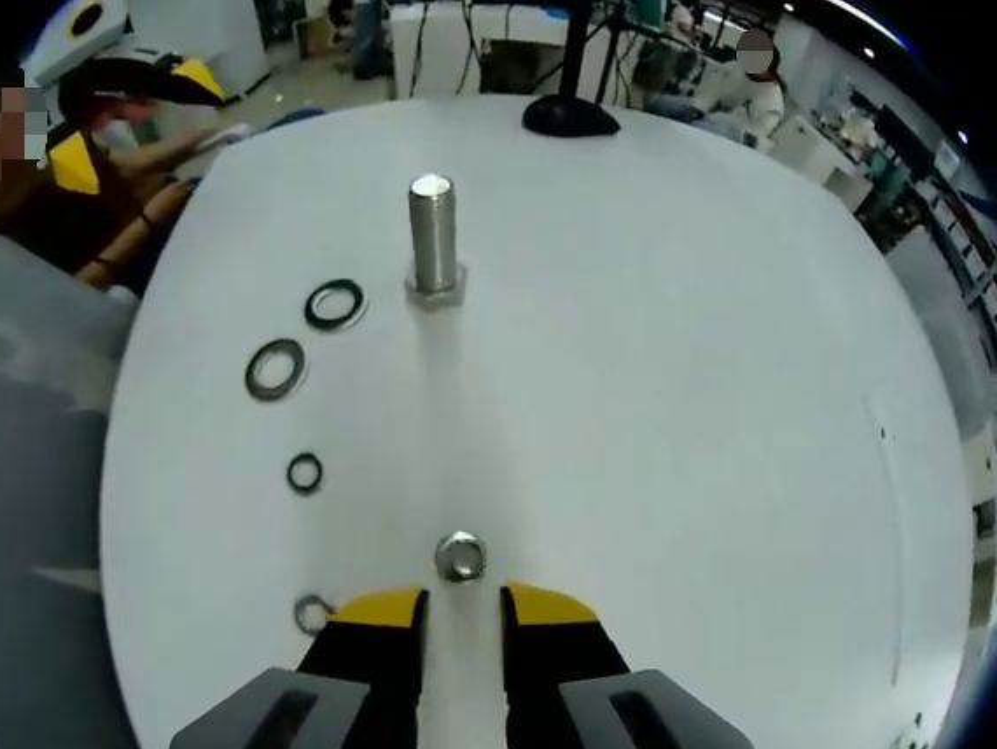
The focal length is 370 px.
Query: Determine the physical width of the small bolt.
Result: 19 millimetres
Query: At what distance from the camera does the small bolt appear?
Result: 140 millimetres
